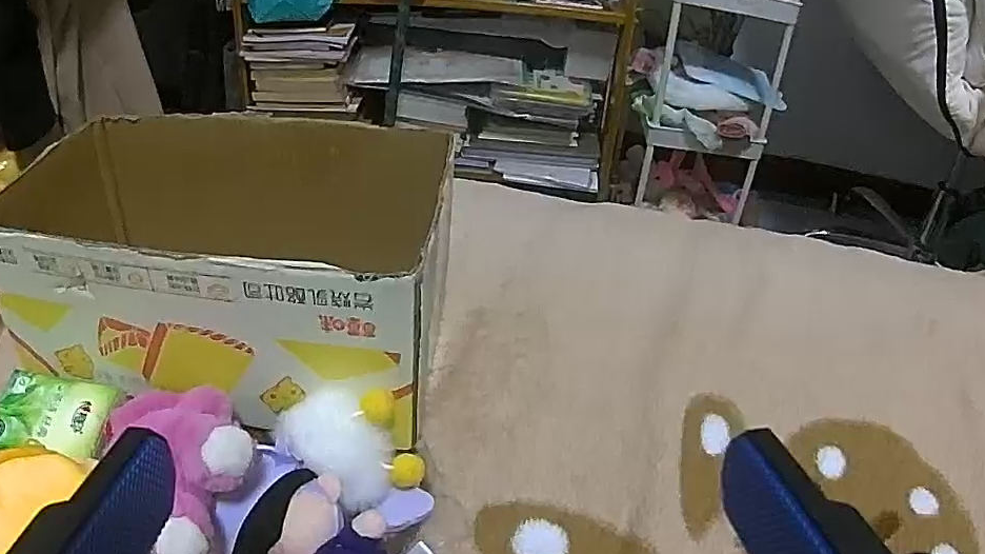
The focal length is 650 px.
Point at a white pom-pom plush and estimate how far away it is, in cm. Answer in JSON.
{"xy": [340, 443], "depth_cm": 27.1}
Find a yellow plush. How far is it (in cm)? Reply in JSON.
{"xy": [15, 500], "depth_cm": 21.3}
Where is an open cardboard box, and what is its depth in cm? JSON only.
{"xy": [232, 273], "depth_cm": 26.6}
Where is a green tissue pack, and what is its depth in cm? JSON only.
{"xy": [52, 415], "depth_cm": 28.2}
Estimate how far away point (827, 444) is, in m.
0.327
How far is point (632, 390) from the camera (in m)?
0.366
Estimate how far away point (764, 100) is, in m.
0.943
